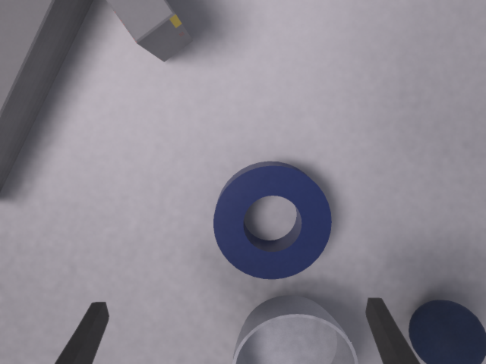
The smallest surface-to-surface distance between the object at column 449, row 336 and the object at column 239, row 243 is 70 mm.
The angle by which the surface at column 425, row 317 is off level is 84 deg.
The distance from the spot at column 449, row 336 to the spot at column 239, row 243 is 122 mm.
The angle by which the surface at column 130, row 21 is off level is 0 deg.
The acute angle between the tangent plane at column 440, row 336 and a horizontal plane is 48 deg.
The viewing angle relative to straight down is 10 deg.
